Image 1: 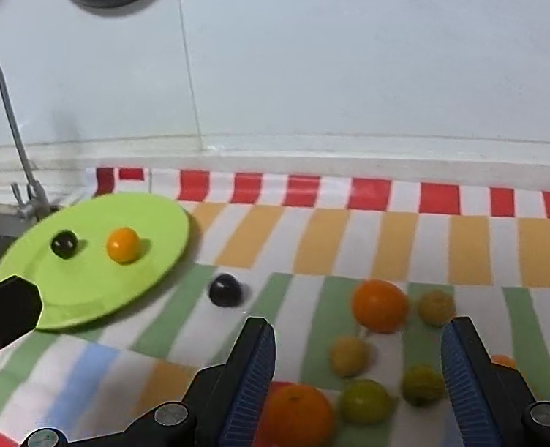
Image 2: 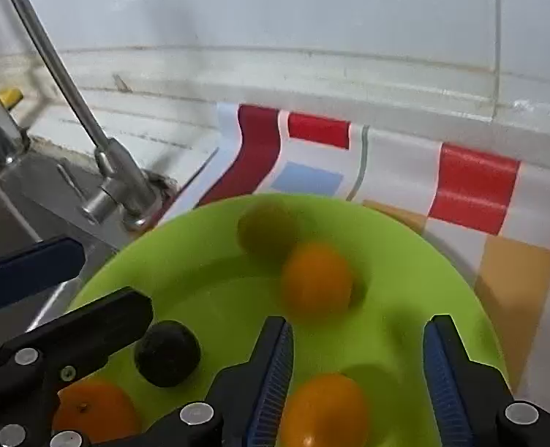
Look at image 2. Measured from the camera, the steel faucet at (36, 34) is 8.4 inches away.
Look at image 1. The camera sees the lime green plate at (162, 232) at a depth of 17.9 inches.
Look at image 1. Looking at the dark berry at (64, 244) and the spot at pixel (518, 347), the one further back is the dark berry at (64, 244).
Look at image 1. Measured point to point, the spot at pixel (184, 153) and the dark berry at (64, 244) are 7.2 inches apart.
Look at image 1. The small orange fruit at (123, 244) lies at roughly 16.3 inches from the camera.
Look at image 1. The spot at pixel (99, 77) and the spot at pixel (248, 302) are 14.3 inches apart.
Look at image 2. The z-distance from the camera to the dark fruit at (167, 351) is 7.4 inches.
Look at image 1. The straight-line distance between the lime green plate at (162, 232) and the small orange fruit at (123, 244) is 2.0 inches.
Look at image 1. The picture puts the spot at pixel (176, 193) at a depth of 21.4 inches.
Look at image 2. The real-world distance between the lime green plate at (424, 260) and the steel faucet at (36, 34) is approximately 9.3 inches.
